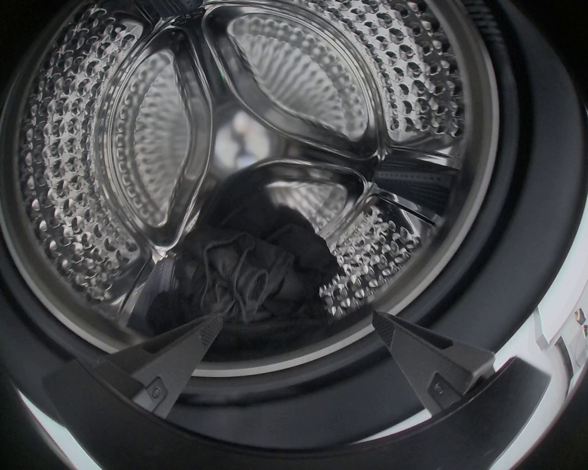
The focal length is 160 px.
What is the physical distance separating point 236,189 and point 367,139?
256mm

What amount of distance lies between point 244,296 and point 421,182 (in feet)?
0.831

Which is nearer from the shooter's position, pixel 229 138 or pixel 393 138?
pixel 229 138

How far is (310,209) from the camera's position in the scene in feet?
1.034

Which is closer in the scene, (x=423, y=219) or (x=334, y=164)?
(x=423, y=219)

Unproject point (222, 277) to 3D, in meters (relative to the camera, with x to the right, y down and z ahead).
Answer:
(-0.069, 0.042, 0.144)

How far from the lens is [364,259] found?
268 mm

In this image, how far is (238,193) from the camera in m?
0.224

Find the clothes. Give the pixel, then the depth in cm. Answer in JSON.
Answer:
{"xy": [245, 276], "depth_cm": 15.0}

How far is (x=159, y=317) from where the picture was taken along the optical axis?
0.422ft

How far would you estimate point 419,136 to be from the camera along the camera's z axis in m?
0.184

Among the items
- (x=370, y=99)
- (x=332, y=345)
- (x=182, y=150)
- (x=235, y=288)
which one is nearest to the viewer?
(x=332, y=345)

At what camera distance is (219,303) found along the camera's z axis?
5.64 inches

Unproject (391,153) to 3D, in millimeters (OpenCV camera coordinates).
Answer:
(186, -153, 251)

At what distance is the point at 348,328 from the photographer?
0.389 feet

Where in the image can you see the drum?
(79, 152)

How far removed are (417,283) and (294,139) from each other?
22.4cm

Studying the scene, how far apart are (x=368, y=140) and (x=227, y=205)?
0.281 meters

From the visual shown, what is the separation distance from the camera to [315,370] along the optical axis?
0.307ft
